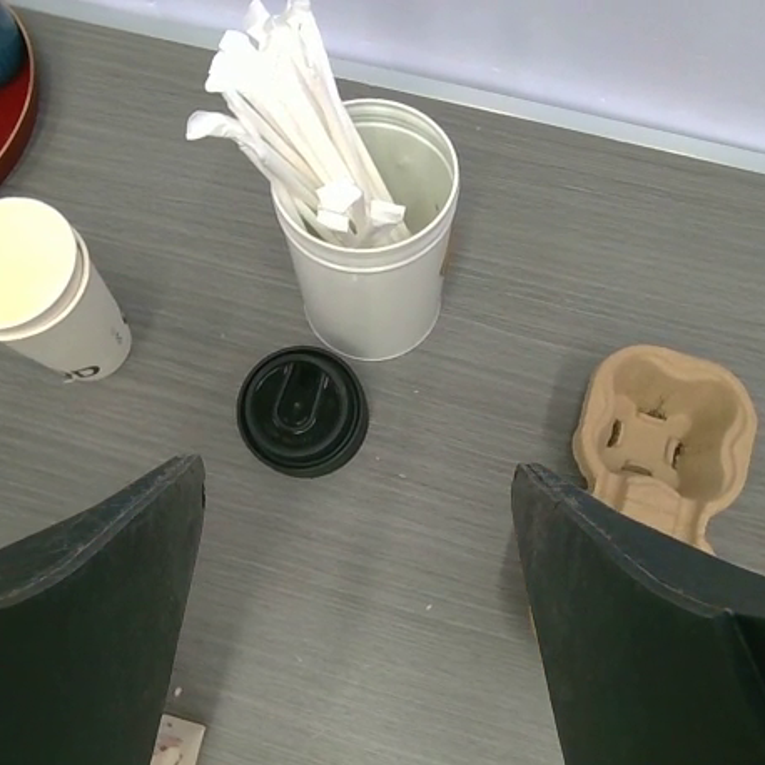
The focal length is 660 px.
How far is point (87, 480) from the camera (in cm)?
47.1
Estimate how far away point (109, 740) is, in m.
0.096
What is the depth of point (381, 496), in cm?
46.1
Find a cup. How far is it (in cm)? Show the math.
Location: (14, 274)
Edges: (8, 346), (70, 224)
Size in pixels = √((70 − 8)² + (346 − 224)²) = 137 px
Real size ≈ 8.2 cm
Depth = focal length × real size ÷ size in pixels = 660 × 8.2 ÷ 137 = 39.5 cm
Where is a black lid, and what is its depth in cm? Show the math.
Location: (303, 405)
Edges: (249, 375), (358, 448)
Size in pixels = √((358 − 249)² + (448 − 375)²) = 131 px
Real size ≈ 9.0 cm
Depth = focal length × real size ÷ size in pixels = 660 × 9.0 ÷ 131 = 45.3 cm
